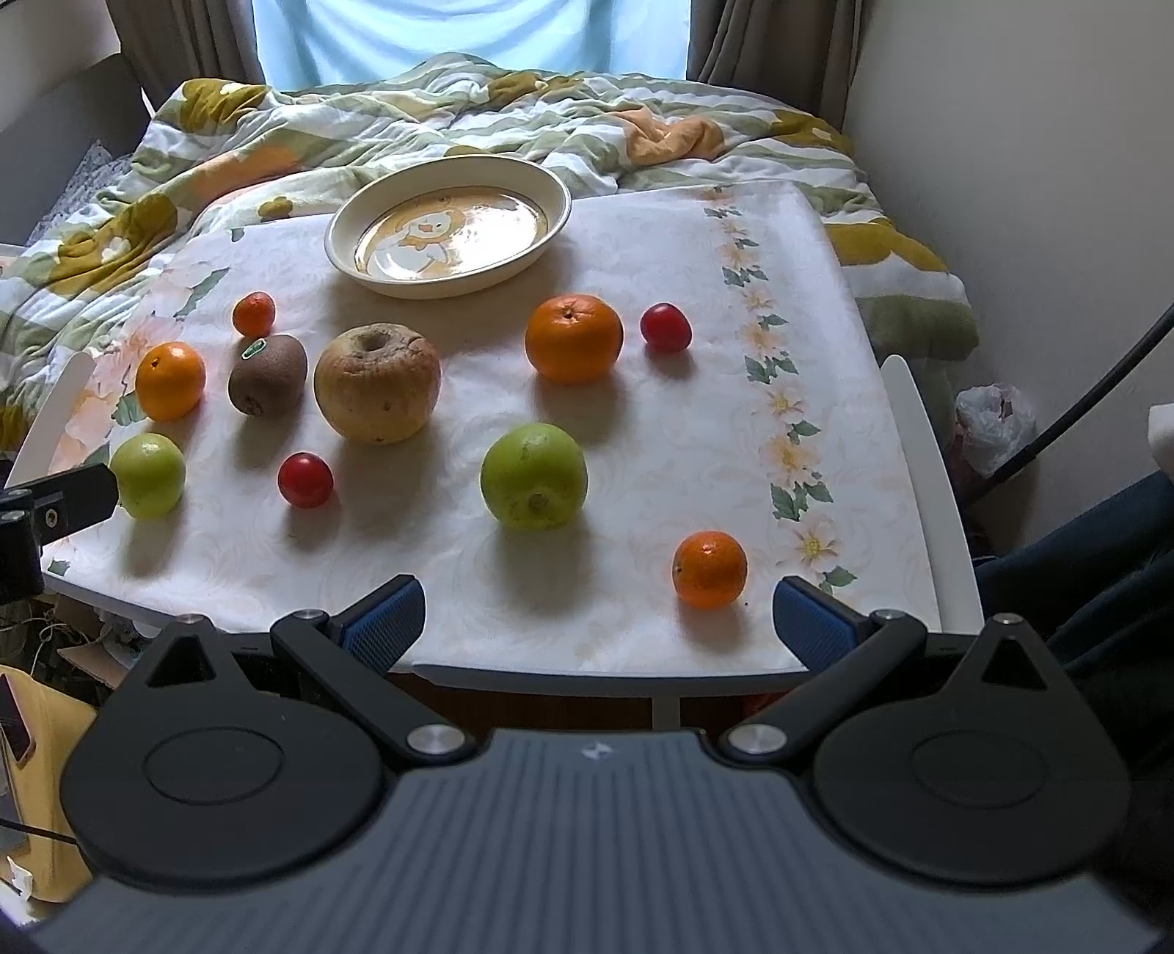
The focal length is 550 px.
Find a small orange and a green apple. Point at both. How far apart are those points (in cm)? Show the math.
Small orange: pixel (706, 561), depth ≈ 24.0 cm
Green apple: pixel (536, 468), depth ≈ 24.8 cm
Gap across the image ≈ 8.8 cm
Depth gap = 24.8 − 24.0 = 0.8 cm
Total distance = √(gap across the image² + depth gap²) = √(8.8² + 0.8²) = 8.8 cm
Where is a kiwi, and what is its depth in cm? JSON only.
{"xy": [266, 382], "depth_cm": 28.7}
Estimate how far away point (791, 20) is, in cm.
102.6
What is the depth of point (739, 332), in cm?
36.3
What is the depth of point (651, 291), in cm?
38.5
